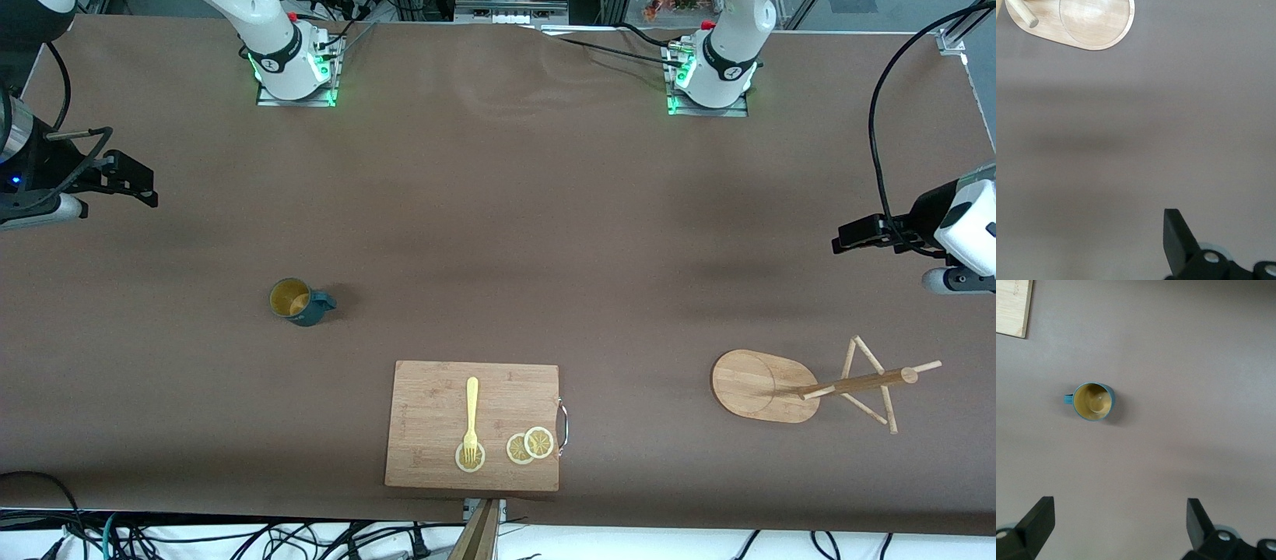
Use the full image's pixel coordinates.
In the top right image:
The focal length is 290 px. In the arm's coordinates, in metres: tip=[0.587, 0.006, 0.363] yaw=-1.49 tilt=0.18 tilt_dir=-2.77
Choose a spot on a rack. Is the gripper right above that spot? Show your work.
Rack: at (1096, 7)
Where the gripper would land: (1082, 88)
Error right in the picture ≈ 0.030 m
Error up in the picture ≈ 0.138 m
Picture right, in the arm's axes = (cos(yaw), sin(yaw)) = (cos(-1.49), sin(-1.49)) = (0.081, -0.997)
Picture up, in the arm's axes = (-sin(yaw), cos(yaw)) = (0.997, 0.081)
Move = error right × picture right + error up × picture up = 0.030 × (0.081, -0.997) + 0.138 × (0.997, 0.081) = (0.140, -0.019) m
Goal = tip + move = (0.587, 0.006) + (0.140, -0.019) = (0.727, -0.013) m
Distance to move = √(0.140² + (-0.019)²) = 0.141 m
Lined up (within 0.02 m)? 0.141 ≥ 0.02, so no
